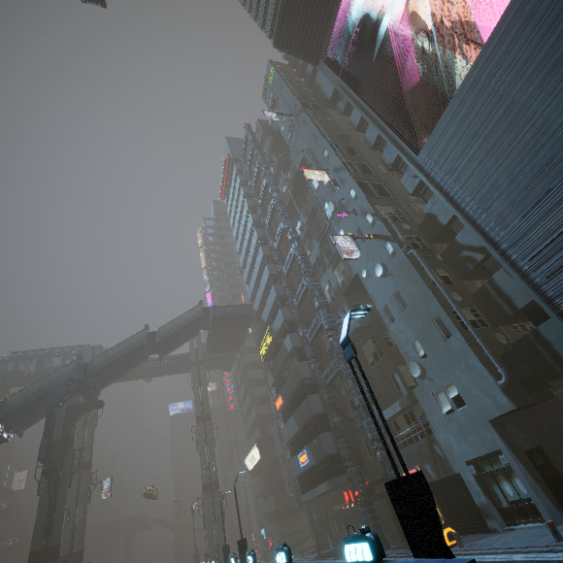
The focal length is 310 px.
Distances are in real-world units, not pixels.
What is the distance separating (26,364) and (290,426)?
4679cm

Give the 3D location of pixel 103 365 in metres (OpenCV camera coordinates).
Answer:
(-18.91, 8.91, 33.50)

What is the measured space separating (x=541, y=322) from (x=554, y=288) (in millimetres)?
4592

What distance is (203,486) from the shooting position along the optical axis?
42.0 meters

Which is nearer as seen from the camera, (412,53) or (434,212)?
(434,212)

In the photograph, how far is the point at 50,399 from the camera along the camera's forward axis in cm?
2958

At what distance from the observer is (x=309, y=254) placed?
31.6 meters

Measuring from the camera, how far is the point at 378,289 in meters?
21.4

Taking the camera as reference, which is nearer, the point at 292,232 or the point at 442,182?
the point at 442,182

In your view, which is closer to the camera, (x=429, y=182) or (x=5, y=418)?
(x=429, y=182)

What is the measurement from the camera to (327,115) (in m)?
31.6

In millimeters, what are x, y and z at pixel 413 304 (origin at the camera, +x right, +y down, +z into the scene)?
(7859, 1352, 18396)

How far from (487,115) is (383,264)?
1022 cm

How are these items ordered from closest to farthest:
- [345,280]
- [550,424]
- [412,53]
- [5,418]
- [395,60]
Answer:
1. [550,424]
2. [345,280]
3. [5,418]
4. [412,53]
5. [395,60]

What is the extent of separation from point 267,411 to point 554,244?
152 feet

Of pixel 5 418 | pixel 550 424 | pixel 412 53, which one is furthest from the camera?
pixel 412 53

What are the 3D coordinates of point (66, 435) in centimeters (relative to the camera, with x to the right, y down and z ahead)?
(-2221, 1589, 3272)

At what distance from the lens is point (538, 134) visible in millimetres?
10575

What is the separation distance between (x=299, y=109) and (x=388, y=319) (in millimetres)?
23930

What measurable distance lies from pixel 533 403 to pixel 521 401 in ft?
2.03

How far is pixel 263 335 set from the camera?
3765 centimetres

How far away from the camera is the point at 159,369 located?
177ft

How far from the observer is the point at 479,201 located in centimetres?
1270
